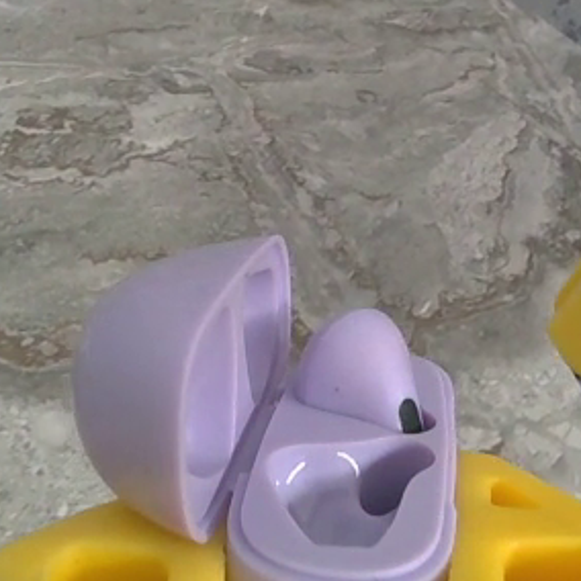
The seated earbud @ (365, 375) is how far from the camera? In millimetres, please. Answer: 87 millimetres.
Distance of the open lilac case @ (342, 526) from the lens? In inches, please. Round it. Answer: 3 inches.
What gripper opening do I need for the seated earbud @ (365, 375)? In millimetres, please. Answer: 12 millimetres.
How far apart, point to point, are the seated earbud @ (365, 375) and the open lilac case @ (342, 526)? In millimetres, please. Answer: 16 millimetres.
